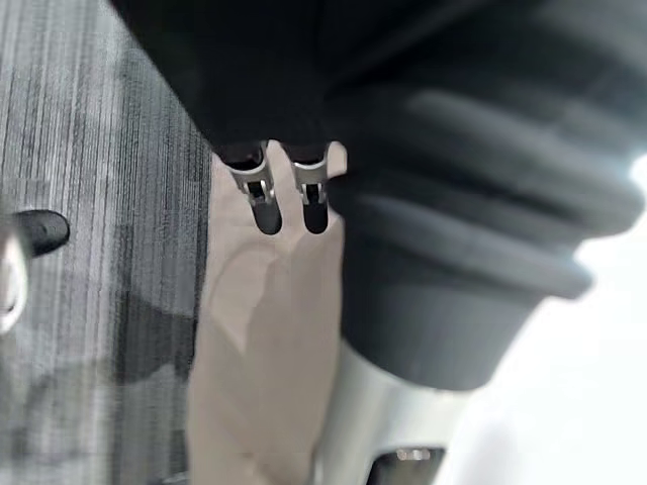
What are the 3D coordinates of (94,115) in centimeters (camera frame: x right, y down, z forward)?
(-48.7, -27.9, 62.7)

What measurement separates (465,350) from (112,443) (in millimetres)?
767

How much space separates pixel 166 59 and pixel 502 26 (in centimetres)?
6.3

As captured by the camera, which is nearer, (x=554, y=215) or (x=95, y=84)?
(x=554, y=215)

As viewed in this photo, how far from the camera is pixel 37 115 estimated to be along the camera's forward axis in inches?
22.99

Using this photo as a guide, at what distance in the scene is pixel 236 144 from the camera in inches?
3.64

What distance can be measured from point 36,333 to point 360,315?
2.404ft

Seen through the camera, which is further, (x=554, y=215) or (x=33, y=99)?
(x=33, y=99)

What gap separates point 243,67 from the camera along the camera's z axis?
6.4 cm

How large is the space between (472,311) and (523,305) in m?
0.013

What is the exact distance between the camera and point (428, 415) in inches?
2.90

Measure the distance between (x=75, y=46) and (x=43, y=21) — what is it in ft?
0.222

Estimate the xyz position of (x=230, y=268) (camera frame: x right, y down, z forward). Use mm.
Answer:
(-81, 13, 244)

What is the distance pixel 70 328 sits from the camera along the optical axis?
22.59 inches

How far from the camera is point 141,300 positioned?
0.632 meters

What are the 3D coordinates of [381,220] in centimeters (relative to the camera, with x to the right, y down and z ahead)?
(1.1, -0.7, 6.7)

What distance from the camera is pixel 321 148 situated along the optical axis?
4.31 inches

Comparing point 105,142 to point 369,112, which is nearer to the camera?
point 369,112

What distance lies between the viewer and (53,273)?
573 mm

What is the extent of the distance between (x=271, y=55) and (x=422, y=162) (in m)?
0.037

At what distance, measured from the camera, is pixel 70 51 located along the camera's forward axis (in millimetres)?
612
